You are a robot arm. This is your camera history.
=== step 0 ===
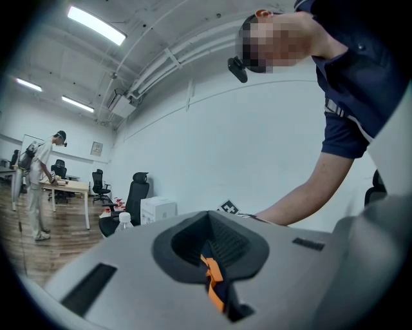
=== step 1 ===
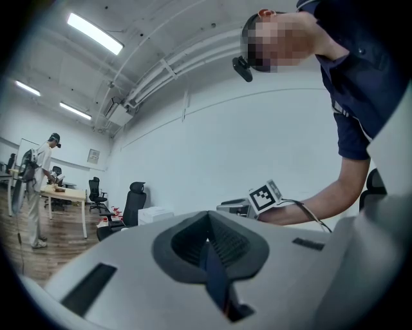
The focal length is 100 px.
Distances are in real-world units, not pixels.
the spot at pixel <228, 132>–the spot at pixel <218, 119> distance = 22 cm
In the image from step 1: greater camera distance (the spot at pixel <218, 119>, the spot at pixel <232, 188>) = the spot at pixel <218, 119>
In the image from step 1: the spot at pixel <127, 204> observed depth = 116 cm
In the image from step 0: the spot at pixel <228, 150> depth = 88 cm
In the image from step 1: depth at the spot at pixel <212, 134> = 103 cm
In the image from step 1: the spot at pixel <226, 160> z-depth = 90 cm
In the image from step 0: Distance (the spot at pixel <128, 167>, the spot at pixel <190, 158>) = 189 cm
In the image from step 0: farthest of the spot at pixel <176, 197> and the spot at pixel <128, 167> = the spot at pixel <128, 167>
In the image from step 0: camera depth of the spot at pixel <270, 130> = 73 cm
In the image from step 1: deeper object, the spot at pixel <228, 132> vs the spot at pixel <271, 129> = the spot at pixel <228, 132>
